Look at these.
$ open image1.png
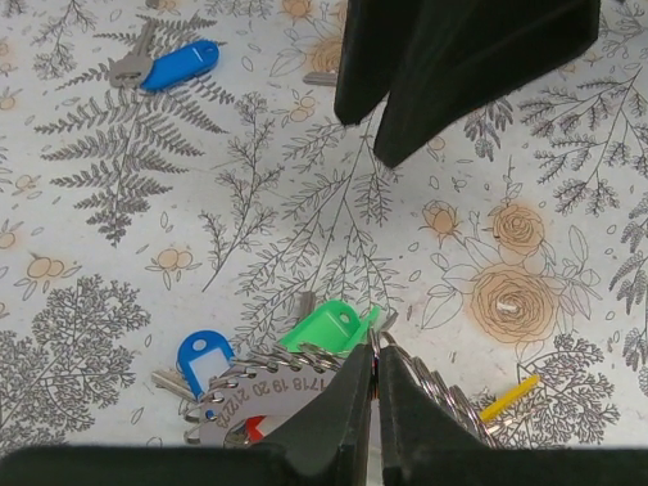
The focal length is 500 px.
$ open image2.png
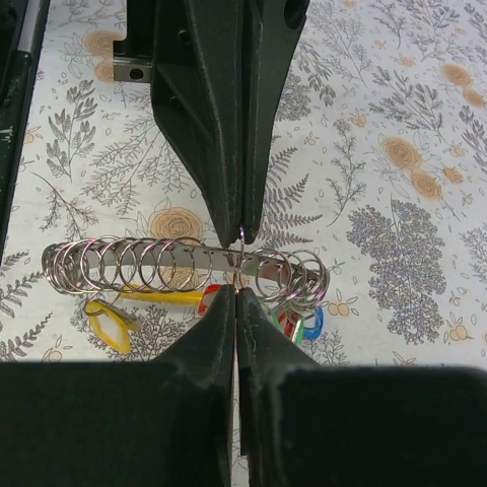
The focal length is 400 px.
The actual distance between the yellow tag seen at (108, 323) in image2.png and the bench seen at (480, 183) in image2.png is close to 36 cm.
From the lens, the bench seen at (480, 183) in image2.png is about 39 cm away.
